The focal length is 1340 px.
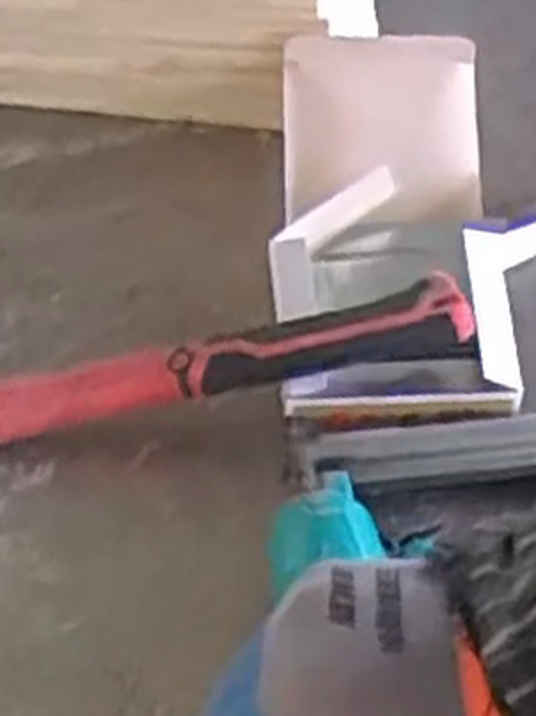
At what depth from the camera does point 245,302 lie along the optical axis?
756 millimetres

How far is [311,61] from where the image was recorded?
830mm

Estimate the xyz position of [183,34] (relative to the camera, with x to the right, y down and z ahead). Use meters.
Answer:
(-0.054, -0.206, 0.849)

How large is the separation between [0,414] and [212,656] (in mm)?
169

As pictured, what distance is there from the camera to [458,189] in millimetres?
813

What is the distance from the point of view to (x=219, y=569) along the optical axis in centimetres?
68.3

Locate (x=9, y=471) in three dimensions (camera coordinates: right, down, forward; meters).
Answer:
(-0.137, 0.060, 0.715)

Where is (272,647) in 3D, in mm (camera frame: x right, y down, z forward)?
(1, 91, 427)

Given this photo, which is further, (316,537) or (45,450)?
(45,450)

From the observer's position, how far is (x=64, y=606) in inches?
26.23

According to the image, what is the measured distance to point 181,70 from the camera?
2.855 feet

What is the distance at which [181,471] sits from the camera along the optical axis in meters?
0.711

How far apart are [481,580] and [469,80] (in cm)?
47.8

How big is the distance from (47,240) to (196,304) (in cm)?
12.4

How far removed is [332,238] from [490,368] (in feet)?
0.405

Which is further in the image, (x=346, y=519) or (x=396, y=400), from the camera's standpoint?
(x=396, y=400)

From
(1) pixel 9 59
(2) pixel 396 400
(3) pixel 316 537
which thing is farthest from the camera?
(1) pixel 9 59

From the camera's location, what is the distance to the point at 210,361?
27.06 inches

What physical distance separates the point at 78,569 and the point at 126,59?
362 mm

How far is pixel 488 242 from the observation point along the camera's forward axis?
2.504 ft

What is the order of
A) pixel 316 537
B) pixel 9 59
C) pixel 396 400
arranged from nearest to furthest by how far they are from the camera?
pixel 316 537 → pixel 396 400 → pixel 9 59

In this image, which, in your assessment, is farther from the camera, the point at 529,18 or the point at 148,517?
the point at 529,18

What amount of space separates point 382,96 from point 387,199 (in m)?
0.079
